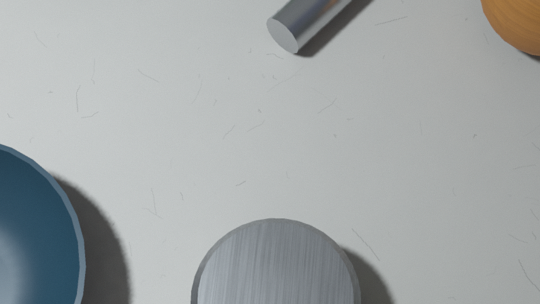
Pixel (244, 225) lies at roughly 40.2 centimeters from the camera.
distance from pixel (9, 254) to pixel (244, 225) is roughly 13.4 centimeters
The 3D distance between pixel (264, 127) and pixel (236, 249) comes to 9.4 centimeters.
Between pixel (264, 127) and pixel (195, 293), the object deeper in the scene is pixel (264, 127).
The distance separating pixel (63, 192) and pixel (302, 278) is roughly 13.2 centimeters.
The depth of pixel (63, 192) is 40.6 centimeters.
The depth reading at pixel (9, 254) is 42.8 centimeters.
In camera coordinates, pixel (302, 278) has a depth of 38.7 centimeters.
